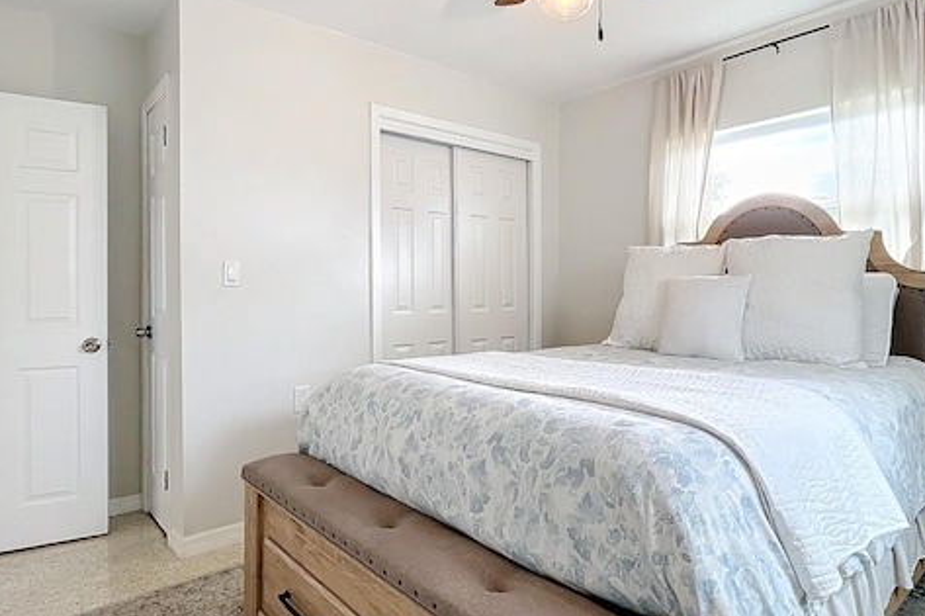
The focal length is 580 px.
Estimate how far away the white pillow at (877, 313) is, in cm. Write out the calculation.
Edges: (880, 272), (880, 366)
True size ≈ 37.7 cm
Size in the image = 366 - 272 = 94 px
Depth = focal length · true size / size in the image = 580 · 37.7 / 94 = 232.6 cm
